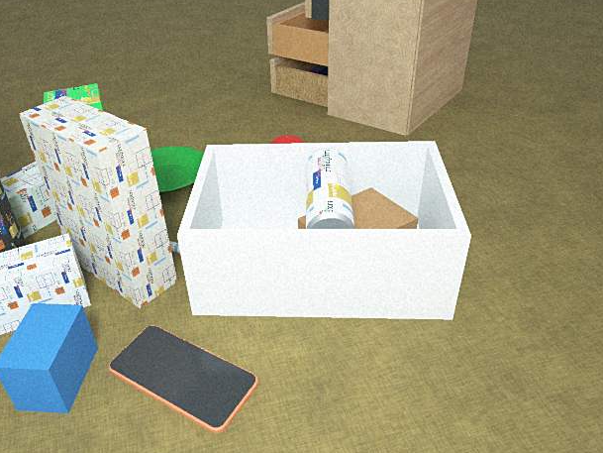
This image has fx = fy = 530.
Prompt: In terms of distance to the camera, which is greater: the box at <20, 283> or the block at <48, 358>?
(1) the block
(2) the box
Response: 2

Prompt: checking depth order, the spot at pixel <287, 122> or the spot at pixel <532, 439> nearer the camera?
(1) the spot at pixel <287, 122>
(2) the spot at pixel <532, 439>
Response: 2

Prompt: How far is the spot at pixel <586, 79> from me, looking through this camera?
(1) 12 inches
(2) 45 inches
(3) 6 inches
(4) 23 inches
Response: 2

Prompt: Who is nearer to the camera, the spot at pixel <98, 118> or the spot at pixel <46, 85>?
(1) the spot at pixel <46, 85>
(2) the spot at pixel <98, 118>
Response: 2

